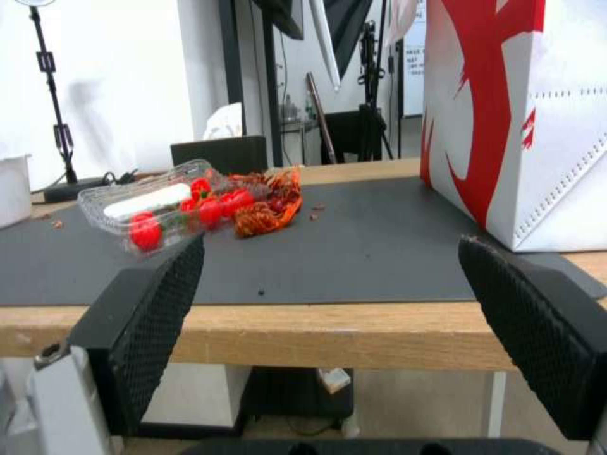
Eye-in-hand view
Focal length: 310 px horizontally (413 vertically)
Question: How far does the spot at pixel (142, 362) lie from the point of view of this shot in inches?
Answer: Roughly 3.1 inches

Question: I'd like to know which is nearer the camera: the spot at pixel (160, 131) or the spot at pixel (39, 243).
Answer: The spot at pixel (39, 243)

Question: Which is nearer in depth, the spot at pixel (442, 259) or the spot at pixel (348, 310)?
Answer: The spot at pixel (348, 310)

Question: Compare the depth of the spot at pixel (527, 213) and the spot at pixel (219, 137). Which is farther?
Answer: The spot at pixel (219, 137)

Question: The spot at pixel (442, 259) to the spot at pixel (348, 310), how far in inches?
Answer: Roughly 4.1 inches

